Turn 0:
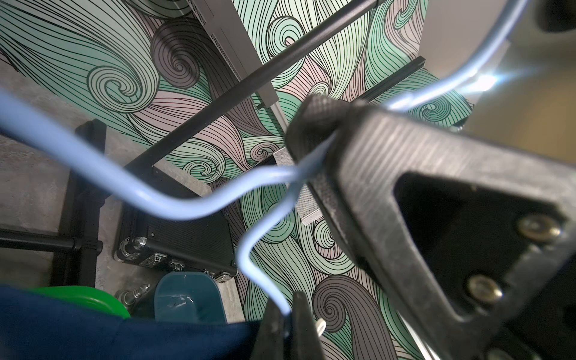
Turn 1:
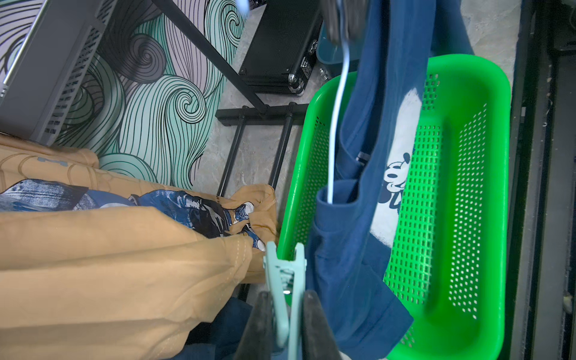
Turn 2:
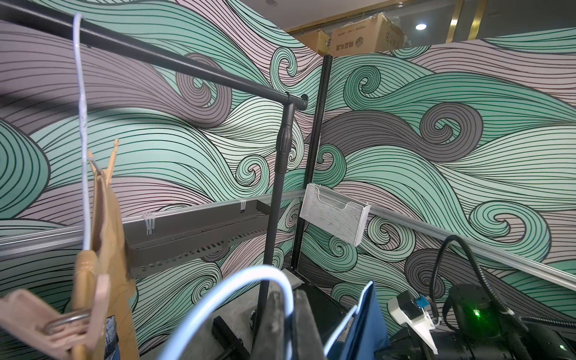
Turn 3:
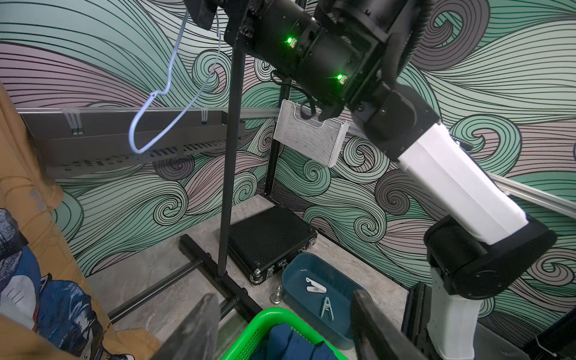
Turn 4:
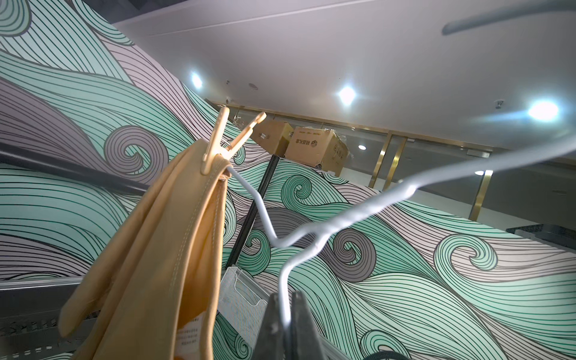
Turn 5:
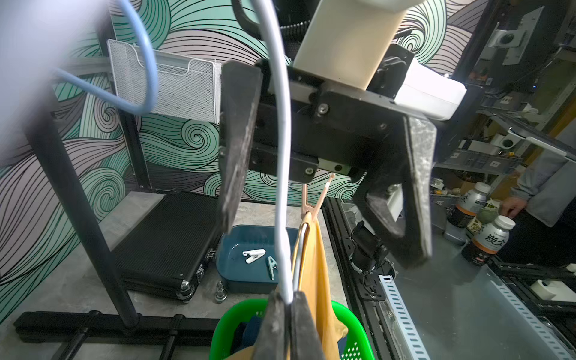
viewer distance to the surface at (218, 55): 59 cm
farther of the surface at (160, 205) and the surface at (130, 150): the surface at (130, 150)
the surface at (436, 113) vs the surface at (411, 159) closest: the surface at (411, 159)
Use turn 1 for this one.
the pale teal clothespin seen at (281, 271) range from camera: 11 cm
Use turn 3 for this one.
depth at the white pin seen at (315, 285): 61 cm
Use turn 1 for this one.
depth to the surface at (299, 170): 36 cm
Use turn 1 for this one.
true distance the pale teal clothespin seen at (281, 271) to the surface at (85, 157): 46 cm
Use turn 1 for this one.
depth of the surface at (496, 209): 22 cm
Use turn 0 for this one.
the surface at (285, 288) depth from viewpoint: 65 cm
